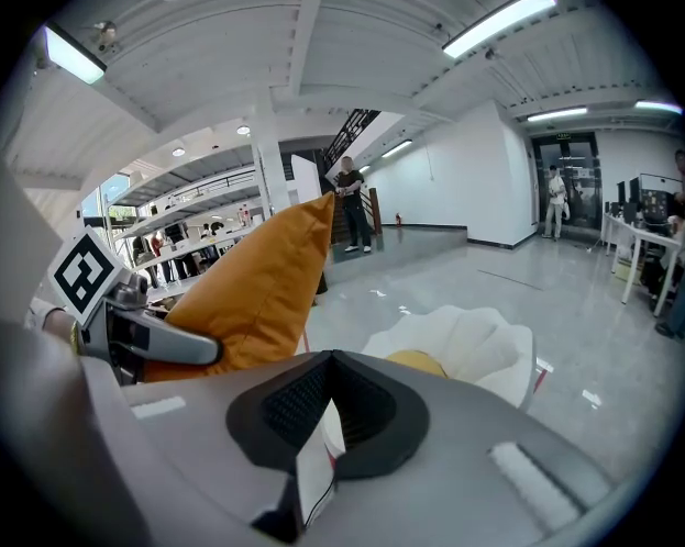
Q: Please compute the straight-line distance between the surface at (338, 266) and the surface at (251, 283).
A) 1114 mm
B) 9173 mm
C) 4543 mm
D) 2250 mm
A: D
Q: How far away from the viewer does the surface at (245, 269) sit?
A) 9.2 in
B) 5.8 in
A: B
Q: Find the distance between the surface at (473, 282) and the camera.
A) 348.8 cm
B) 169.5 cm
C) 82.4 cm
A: B
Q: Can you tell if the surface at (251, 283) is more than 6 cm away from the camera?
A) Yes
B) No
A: A
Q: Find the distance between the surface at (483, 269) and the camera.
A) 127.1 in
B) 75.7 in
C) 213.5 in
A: B
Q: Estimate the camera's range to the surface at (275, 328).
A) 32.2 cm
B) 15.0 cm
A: B
